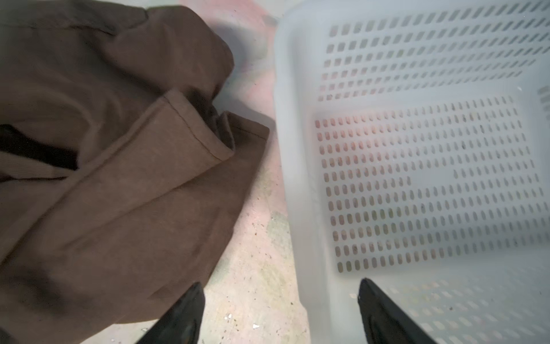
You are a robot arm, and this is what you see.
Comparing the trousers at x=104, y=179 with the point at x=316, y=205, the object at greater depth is the point at x=316, y=205.
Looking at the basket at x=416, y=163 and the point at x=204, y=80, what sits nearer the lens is the point at x=204, y=80.
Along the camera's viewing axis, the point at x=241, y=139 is 8.1 in out.
